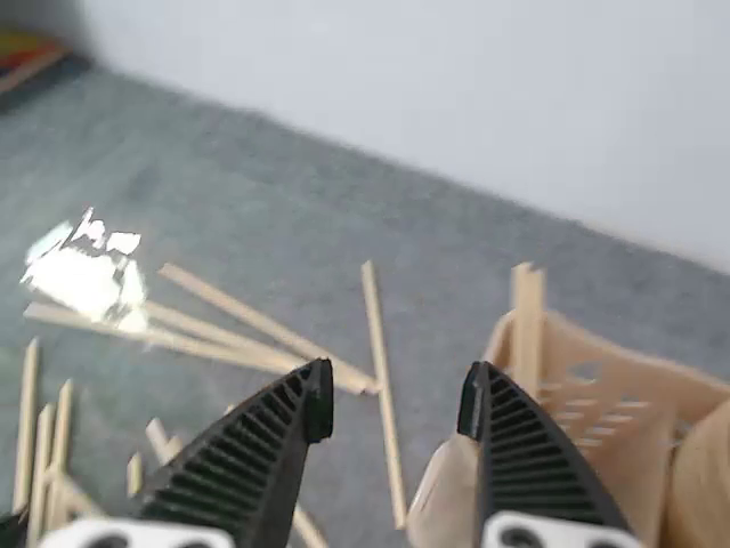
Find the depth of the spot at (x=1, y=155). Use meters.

Somewhere near 0.457 meters.

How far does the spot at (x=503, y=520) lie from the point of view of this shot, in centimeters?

It's roughly 7.4 centimeters from the lens.

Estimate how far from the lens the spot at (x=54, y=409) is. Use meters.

The camera is 0.324 meters from the spot at (x=54, y=409).

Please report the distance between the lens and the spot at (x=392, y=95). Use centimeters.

45.8 centimeters.

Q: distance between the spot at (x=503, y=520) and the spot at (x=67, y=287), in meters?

Around 0.392 meters, point to point.

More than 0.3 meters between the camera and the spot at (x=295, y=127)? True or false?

true

